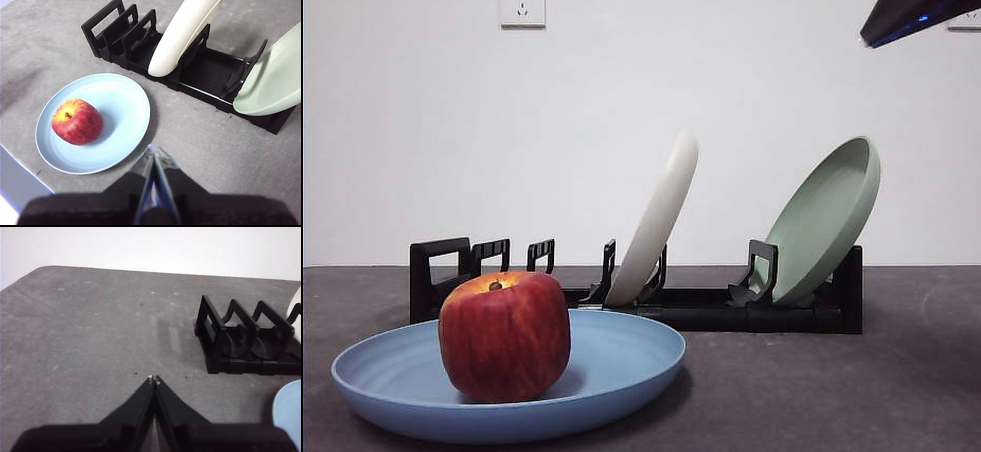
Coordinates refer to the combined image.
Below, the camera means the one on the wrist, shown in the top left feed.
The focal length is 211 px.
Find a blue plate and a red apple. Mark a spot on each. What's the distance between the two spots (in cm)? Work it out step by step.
Blue plate: at (118, 108), depth ~ 39.2 cm
Red apple: at (77, 120), depth ~ 31.0 cm
Gap across the image ~ 5.0 cm
Depth gap = 39.2 - 31.0 = 8.2 cm
Distance = sqrt(gap across the image**2 + depth gap**2) = sqrt(5.0**2 + 8.2**2) = 9.6 cm
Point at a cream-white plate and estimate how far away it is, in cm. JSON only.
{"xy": [183, 33], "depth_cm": 26.6}
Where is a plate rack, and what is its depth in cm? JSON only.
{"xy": [207, 75], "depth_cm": 40.9}
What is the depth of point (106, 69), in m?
0.460
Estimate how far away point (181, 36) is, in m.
0.268
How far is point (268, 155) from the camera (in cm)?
31.5
